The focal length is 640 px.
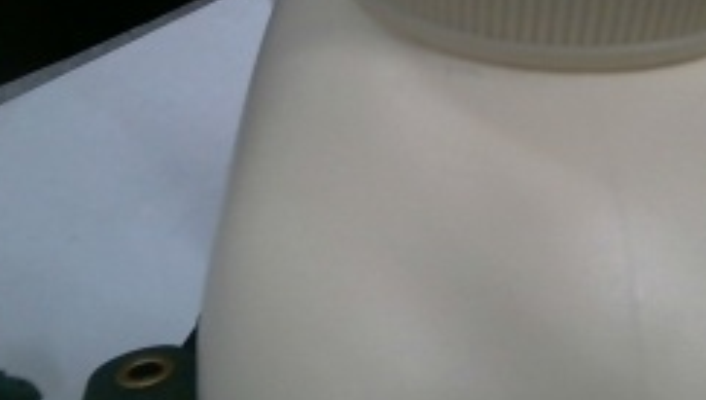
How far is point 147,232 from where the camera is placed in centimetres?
41.1

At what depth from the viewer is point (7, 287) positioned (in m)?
0.394

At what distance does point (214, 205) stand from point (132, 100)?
129mm

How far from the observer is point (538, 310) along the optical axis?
5.5cm

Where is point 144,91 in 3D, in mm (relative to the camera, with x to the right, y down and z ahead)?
(-154, -81, 499)

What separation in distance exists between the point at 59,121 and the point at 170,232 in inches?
5.67

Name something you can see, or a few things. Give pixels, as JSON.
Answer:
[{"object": "cream bottle", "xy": [576, 305]}]

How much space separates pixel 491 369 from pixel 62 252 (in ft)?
1.309

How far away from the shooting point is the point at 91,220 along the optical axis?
42.1 cm

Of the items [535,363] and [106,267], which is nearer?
[535,363]

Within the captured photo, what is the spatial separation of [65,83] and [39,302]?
19.8 cm

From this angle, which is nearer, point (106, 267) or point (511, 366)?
point (511, 366)

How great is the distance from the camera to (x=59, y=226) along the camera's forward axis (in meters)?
0.420

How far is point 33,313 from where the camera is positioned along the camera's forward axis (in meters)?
0.380

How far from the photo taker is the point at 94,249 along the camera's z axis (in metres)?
0.406

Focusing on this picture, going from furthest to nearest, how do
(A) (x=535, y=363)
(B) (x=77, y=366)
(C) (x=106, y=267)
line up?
(C) (x=106, y=267) → (B) (x=77, y=366) → (A) (x=535, y=363)

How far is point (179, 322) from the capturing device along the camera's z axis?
0.366 metres

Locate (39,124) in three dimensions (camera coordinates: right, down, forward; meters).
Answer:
(-0.222, -0.054, 0.484)
